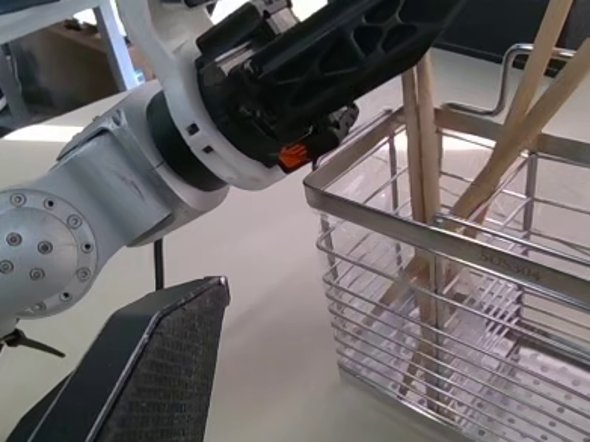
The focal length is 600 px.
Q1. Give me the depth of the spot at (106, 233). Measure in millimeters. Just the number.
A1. 255

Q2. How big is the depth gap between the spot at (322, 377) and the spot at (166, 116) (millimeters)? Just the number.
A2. 102

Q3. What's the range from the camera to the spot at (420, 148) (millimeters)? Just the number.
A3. 275

